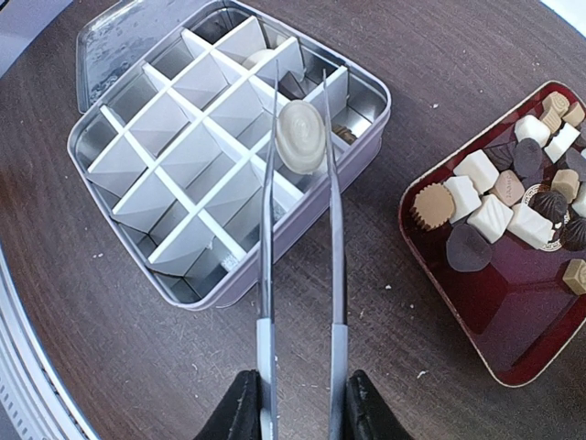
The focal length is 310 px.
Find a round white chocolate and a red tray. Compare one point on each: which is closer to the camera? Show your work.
Round white chocolate: at (299, 124), depth ≈ 14.7 cm
Red tray: at (515, 309), depth ≈ 18.3 cm
Depths: 14.7 < 18.3
Answer: round white chocolate
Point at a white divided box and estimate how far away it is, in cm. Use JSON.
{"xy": [176, 146], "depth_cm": 18.6}
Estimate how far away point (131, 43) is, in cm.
29.0
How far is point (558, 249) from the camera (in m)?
0.188
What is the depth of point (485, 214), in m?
0.187
